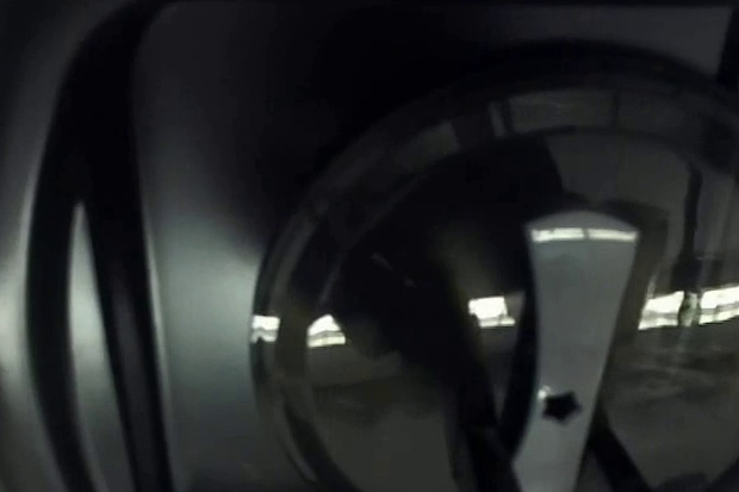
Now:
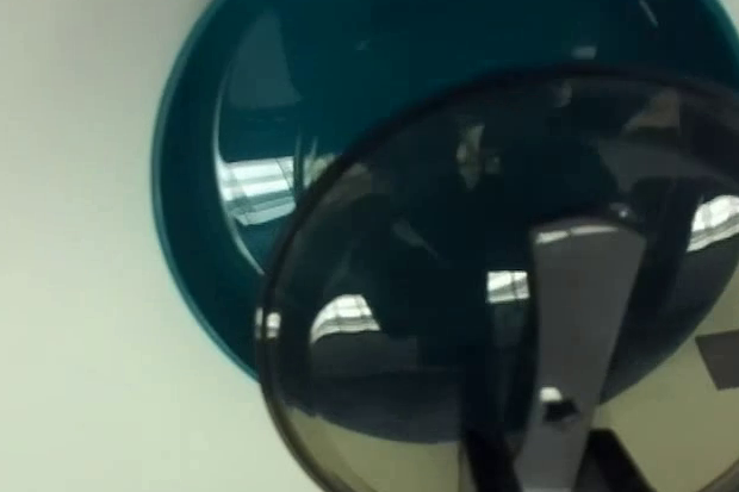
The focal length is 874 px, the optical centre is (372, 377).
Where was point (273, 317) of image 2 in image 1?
moved
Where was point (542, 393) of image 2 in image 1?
moved
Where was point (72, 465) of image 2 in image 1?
out of view
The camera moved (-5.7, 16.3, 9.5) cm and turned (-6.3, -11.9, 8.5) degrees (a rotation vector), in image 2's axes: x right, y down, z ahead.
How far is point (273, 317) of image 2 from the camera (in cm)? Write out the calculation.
Same point in image 1: it moved, so can't triangulate
Depth by eye: about 16.2 cm
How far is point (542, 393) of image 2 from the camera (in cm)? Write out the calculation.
Same point in image 1: it moved, so can't triangulate
Depth by eye: about 15.4 cm
